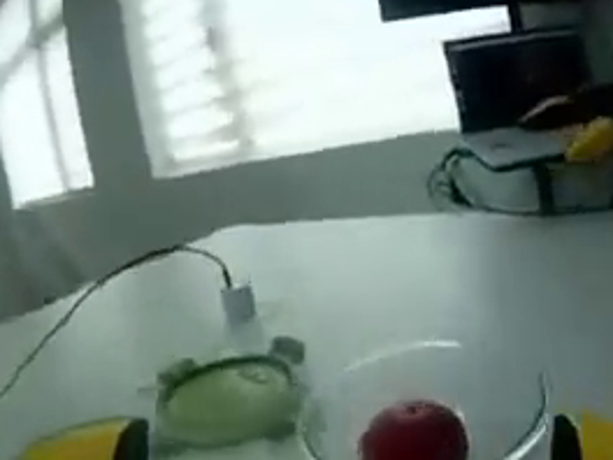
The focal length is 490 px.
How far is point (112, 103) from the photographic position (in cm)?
241.1

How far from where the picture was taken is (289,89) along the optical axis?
1750mm

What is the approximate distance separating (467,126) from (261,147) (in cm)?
102.5

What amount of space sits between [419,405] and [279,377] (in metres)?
0.223

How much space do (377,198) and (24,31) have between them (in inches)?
115.51

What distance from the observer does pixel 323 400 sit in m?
0.342

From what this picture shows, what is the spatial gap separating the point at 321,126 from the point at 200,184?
0.709 metres

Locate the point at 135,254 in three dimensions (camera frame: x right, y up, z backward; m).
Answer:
(-0.948, -0.136, -2.610)

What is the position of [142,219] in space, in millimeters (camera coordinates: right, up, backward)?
(-863, 53, -2489)

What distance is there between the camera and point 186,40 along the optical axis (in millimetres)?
1990

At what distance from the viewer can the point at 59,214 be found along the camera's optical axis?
3.098 meters

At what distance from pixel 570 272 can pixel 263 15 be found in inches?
60.41

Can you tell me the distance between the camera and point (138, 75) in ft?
7.335

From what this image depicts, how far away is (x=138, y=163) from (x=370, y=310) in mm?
2059

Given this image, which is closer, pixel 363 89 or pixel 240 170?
pixel 363 89

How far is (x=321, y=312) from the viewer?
0.653m

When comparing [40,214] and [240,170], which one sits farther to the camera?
[40,214]

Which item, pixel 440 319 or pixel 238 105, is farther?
pixel 238 105

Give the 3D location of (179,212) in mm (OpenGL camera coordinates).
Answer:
(-604, 82, -2288)

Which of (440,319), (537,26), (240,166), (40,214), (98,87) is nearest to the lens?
(440,319)

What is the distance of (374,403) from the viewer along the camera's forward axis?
35.5cm

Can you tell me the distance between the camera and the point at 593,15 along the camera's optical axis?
99.9 cm

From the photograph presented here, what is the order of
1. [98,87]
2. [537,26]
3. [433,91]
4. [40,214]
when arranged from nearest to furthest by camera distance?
[537,26], [433,91], [98,87], [40,214]
